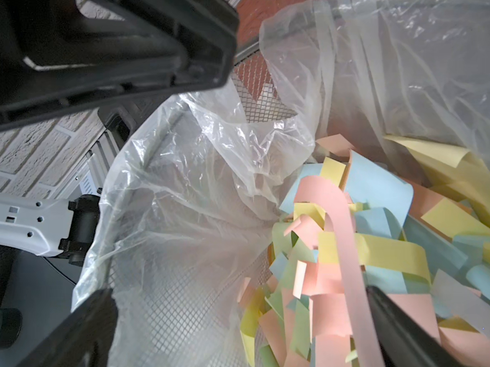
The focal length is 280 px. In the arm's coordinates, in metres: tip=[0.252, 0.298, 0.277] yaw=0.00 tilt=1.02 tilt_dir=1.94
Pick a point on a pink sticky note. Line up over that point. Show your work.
Pink sticky note: pixel (332, 346)
Spot straight below the gripper: (316, 301)
Offset right in the picture: about 0.006 m
Offset up in the picture: about -0.020 m
Picture right, in the arm's axes = (cos(yaw), sin(yaw)) = (cos(0.00), sin(0.00)) = (1.000, 0.000)
Picture up, in the arm's axes = (-sin(yaw), cos(yaw)) = (0.000, 1.000)
Move = offset right * picture right + offset up * picture up = 0.006 * (1.000, 0.000) + (-0.020) * (0.000, 1.000) = (0.006, -0.020) m
New position = tip + move = (0.252, 0.298) + (0.006, -0.020) = (0.258, 0.278) m
Length of the move = sqrt(0.006^2 + (-0.020)^2) = 0.021 m
Lined up before moving (within 0.02 m)? 0.021 >= 0.02, so no
